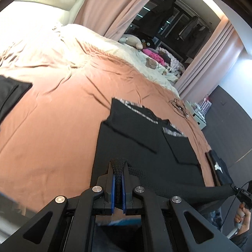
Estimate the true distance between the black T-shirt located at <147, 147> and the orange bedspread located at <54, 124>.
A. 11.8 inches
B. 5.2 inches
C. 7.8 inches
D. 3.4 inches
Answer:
A.
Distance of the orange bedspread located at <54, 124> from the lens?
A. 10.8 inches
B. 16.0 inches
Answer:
A.
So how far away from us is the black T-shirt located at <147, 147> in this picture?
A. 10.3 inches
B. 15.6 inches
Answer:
B.
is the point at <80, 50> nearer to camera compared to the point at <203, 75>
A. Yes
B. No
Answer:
A.
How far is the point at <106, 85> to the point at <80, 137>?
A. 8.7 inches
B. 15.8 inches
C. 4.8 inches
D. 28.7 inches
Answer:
B.
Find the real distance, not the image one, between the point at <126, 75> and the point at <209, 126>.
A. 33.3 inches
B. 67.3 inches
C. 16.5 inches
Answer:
B.
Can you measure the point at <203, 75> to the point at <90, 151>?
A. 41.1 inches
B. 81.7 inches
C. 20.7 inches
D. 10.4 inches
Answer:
B.
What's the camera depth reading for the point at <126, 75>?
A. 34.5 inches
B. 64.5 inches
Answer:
A.
